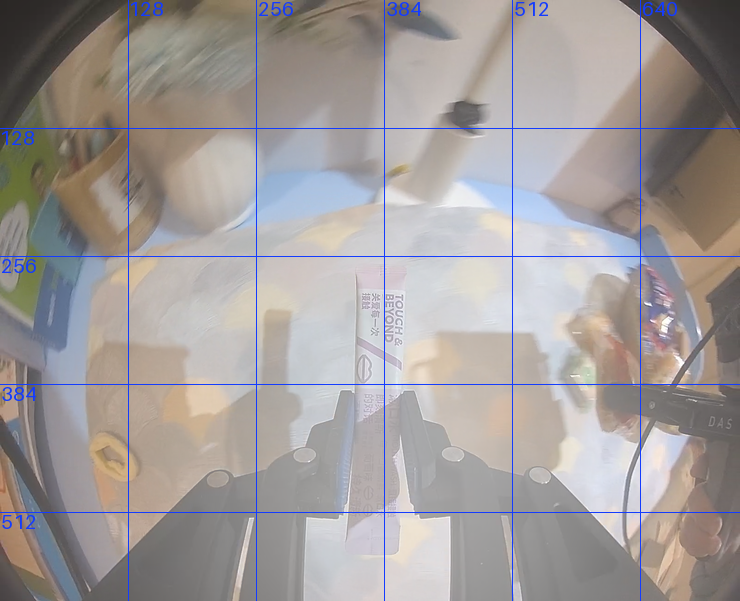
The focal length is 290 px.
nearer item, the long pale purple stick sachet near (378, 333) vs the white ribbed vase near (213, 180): The long pale purple stick sachet
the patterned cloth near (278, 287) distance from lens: 22.7 centimeters
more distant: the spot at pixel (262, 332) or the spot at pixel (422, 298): The spot at pixel (422, 298)
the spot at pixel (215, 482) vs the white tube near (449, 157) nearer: The spot at pixel (215, 482)
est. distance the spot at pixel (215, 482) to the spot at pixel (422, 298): 21.8 centimeters
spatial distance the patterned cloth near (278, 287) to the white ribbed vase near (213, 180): 11.1 centimeters
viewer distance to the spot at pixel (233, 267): 22.3 centimeters
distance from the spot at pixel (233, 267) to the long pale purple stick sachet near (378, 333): 16.3 centimeters
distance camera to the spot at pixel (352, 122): 25.8 centimeters
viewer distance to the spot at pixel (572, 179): 36.3 centimeters
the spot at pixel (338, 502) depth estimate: 6.5 centimeters
